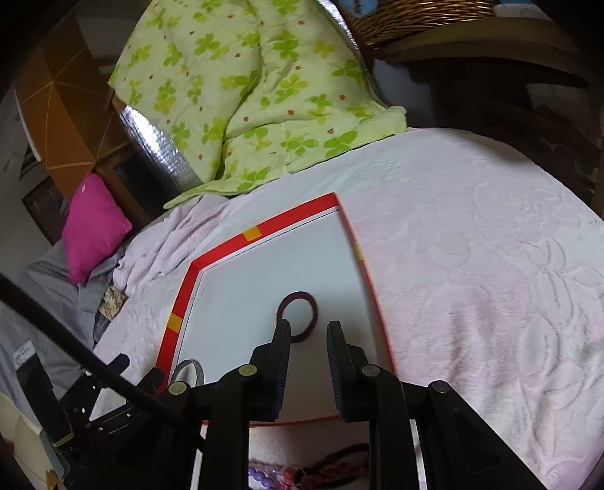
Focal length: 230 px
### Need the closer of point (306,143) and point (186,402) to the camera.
point (186,402)

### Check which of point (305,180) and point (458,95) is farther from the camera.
point (458,95)

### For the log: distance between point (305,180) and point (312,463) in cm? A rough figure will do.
47

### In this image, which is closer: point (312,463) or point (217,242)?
point (312,463)

